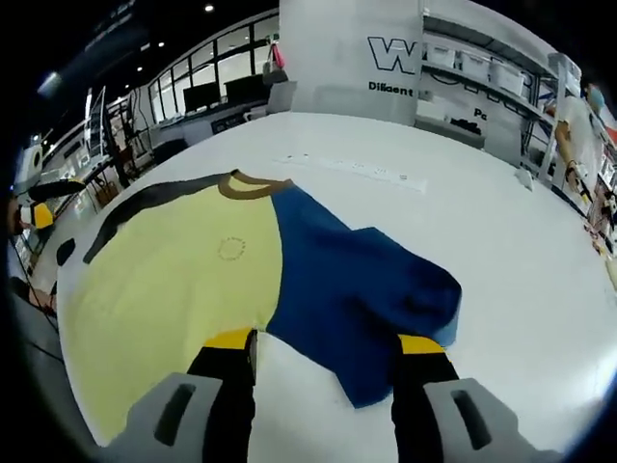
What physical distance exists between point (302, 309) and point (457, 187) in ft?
1.179

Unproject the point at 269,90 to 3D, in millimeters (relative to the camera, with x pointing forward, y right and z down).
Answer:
(1866, -608, -1801)

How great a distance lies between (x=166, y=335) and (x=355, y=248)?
0.657 ft

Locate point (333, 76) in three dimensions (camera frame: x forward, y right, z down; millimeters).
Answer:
(1843, 148, -1981)

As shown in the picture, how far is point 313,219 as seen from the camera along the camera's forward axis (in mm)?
237

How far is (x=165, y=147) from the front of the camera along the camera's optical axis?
165.2cm

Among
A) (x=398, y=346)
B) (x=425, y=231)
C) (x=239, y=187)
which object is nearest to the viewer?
(x=398, y=346)

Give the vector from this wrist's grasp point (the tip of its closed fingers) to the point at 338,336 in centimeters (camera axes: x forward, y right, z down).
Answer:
(1.1, 0.2, 1.4)

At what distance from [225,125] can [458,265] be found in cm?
231.0

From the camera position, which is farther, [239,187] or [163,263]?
[239,187]

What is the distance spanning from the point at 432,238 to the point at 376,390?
180 millimetres

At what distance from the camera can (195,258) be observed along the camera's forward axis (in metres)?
0.193

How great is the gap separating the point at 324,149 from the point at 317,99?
75.9 centimetres

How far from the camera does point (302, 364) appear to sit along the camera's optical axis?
0.417ft

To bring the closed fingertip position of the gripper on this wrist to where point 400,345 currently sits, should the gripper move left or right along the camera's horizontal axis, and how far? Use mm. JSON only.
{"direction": "right", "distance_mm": 28}

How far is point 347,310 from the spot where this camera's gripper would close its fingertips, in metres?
0.027

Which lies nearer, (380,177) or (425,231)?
(425,231)

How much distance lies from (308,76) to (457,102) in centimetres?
177.4

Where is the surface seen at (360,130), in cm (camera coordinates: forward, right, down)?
(57.5, 12.6, -35.7)

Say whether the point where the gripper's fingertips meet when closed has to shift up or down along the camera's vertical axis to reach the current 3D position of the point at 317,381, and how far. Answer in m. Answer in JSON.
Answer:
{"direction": "down", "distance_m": 0.042}

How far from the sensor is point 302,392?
0.112m

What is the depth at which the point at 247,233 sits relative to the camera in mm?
220

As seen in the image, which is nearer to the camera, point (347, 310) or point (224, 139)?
point (347, 310)

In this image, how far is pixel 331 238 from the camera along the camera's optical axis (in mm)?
211

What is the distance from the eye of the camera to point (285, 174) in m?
0.336

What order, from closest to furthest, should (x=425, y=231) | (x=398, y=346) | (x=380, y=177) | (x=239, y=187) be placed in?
(x=398, y=346) → (x=425, y=231) → (x=239, y=187) → (x=380, y=177)

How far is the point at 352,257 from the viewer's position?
0.631 ft
